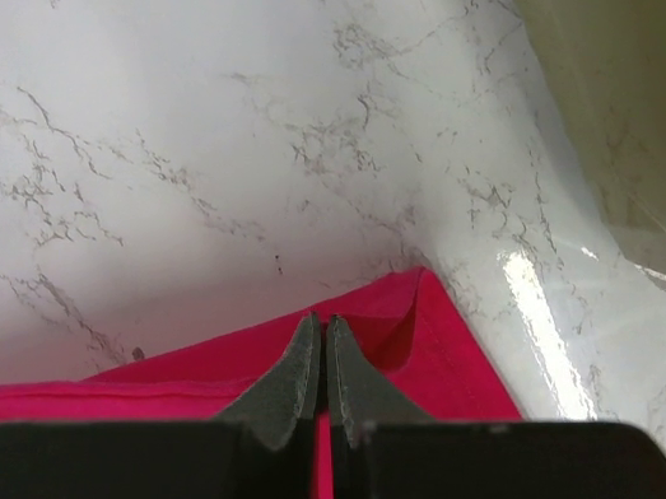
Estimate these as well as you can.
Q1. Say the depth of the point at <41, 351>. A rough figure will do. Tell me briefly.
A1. Estimated at 27 cm.

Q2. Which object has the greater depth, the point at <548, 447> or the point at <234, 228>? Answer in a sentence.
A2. The point at <234, 228> is more distant.

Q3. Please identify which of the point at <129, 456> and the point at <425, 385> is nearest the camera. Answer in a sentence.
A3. It looks like the point at <129, 456> is nearer.

